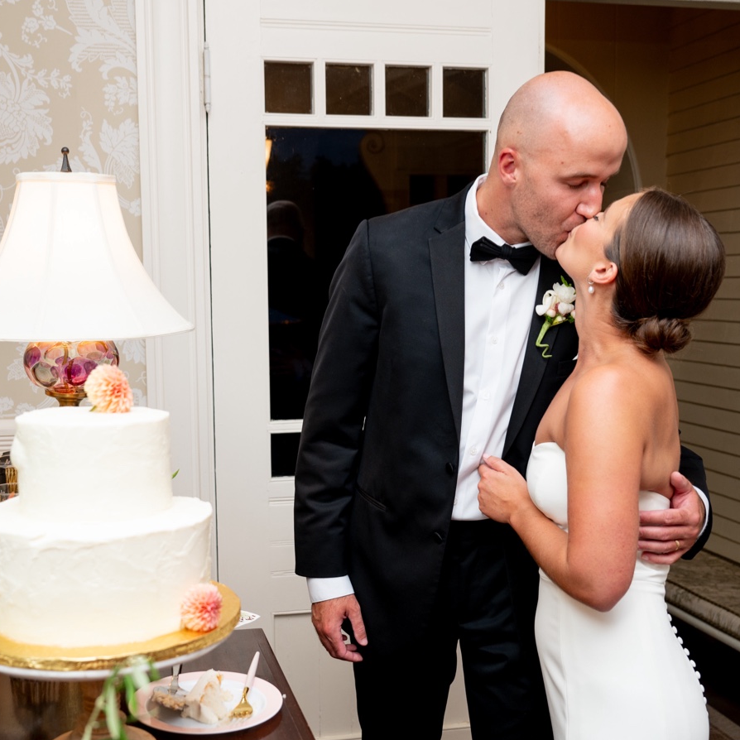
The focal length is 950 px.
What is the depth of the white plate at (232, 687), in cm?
129.5
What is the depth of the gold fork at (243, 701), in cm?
129.0
